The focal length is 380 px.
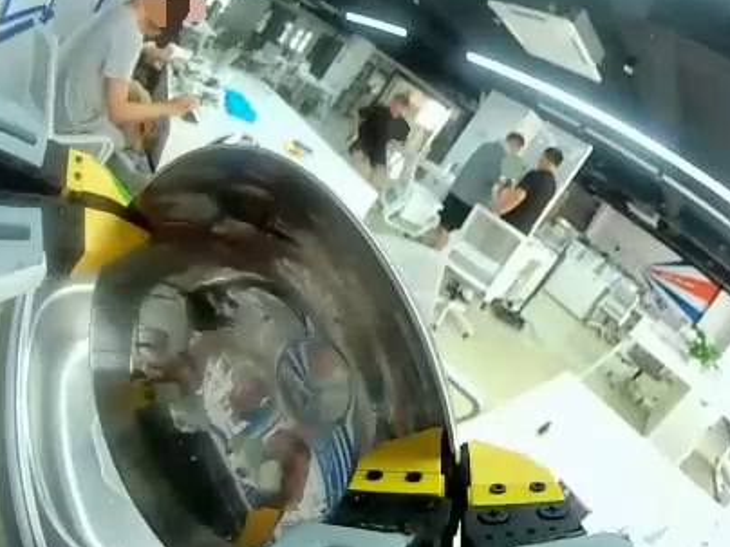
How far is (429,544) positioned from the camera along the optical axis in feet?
0.192

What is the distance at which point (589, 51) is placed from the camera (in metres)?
2.417

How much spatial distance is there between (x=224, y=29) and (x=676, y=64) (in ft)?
19.367

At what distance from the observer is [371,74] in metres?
5.330

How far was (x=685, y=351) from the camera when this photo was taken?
9.945 feet

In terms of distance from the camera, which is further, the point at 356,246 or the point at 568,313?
the point at 568,313

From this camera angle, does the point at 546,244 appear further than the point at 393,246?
Yes

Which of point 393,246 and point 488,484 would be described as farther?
point 393,246

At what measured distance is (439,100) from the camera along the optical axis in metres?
5.082

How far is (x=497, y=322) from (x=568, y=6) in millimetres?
3007

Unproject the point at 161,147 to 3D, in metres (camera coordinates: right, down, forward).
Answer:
(-0.844, -0.466, 1.318)

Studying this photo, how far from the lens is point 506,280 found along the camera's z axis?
8.887ft

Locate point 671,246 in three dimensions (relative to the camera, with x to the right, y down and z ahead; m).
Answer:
(4.468, -0.352, 4.322)

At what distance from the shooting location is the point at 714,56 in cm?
146.0

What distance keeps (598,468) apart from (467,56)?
540.1 cm

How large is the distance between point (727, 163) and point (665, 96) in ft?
3.341

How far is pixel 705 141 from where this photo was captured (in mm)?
2396

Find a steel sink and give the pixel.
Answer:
[42,399]
